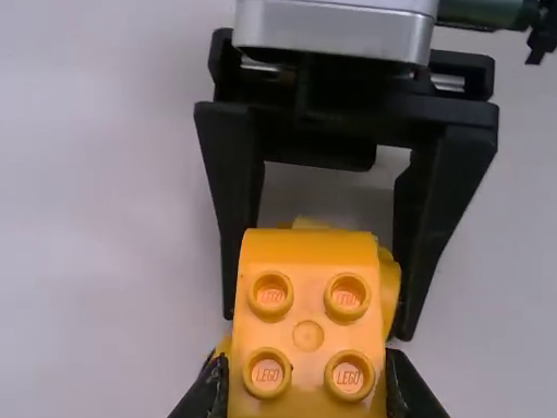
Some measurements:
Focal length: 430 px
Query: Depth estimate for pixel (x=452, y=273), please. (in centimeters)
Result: From the lens, pixel (x=452, y=273) is about 19.2 centimeters away.
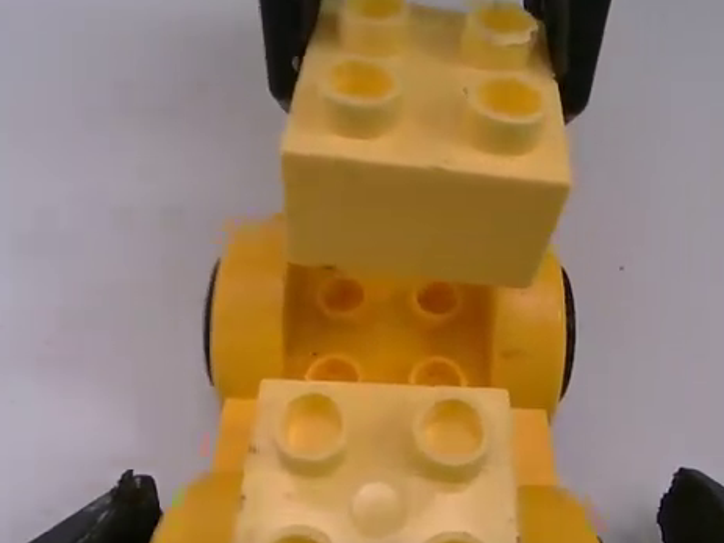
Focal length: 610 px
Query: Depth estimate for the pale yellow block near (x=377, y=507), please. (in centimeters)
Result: From the lens, the pale yellow block near (x=377, y=507) is about 7.0 centimeters away.
